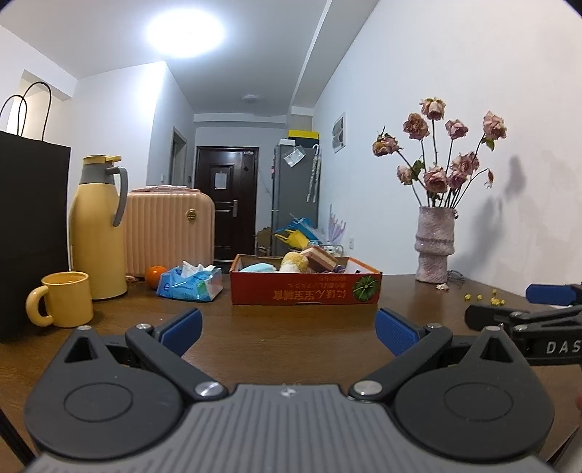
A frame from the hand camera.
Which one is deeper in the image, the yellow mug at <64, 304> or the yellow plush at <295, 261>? yellow plush
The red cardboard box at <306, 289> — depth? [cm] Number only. 55
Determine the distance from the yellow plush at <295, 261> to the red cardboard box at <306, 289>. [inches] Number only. 3
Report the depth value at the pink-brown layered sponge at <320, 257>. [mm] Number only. 612
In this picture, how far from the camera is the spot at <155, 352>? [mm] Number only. 74
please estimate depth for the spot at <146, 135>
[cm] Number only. 248
